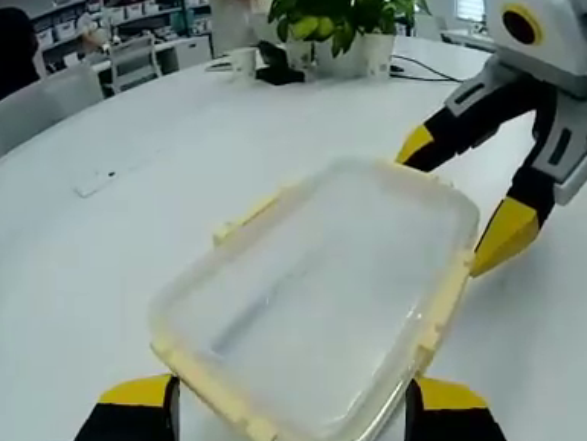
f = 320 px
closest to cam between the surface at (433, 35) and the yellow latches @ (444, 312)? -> the yellow latches @ (444, 312)
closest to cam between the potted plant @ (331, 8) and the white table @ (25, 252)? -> the white table
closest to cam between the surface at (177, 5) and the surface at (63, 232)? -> the surface at (63, 232)
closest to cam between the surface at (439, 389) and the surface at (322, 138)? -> the surface at (439, 389)
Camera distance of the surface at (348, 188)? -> 19.9 centimeters
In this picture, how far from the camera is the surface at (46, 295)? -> 22.3 centimeters
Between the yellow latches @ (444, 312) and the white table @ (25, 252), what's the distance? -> 40.1 centimeters
